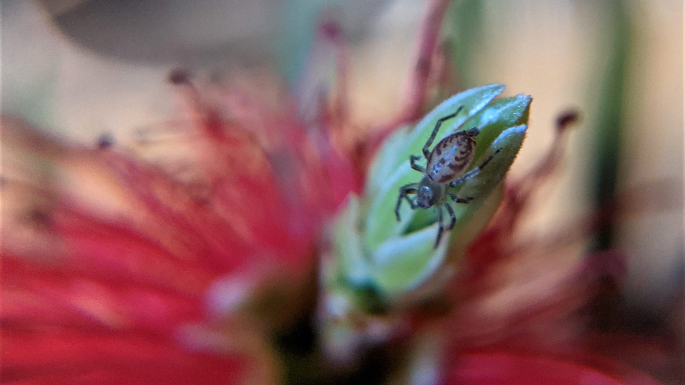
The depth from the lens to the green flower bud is 3 cm.
